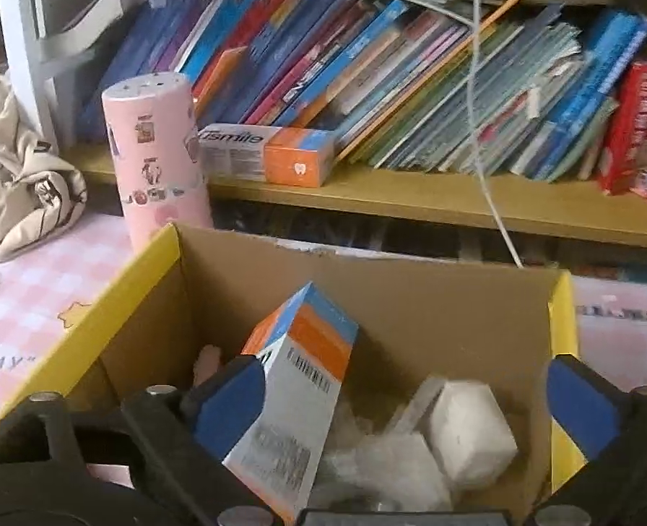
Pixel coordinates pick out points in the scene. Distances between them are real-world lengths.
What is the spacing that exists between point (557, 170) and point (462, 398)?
1.021ft

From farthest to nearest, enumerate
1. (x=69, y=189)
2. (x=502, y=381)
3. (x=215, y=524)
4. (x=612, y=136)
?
(x=69, y=189) > (x=612, y=136) > (x=502, y=381) > (x=215, y=524)

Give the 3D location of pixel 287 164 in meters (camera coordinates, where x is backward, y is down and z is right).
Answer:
(-0.519, -0.095, -0.036)

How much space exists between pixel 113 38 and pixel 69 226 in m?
0.228

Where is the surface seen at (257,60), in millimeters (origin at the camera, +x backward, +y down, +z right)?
(-532, -208, -73)

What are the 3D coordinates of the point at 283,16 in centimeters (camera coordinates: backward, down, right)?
(-49.8, -24.2, -4.6)

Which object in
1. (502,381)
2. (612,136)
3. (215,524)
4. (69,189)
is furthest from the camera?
(69,189)

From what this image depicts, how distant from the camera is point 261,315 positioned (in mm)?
339

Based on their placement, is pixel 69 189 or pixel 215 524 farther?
pixel 69 189

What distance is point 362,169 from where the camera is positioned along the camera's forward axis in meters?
0.548

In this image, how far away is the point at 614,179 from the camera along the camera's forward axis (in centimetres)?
47.5

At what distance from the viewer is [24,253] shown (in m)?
0.533

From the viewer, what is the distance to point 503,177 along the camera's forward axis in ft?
1.719

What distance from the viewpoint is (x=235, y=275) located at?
1.087ft

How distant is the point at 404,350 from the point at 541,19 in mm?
327

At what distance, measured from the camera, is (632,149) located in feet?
1.485

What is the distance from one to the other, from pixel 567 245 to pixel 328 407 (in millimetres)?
332

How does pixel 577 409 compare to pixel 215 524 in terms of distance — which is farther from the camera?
pixel 577 409

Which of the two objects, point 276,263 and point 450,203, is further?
point 450,203

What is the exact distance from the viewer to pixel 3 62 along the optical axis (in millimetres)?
638

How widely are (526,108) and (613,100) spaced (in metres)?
0.086

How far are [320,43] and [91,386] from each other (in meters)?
0.382

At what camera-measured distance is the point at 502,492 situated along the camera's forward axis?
281 millimetres
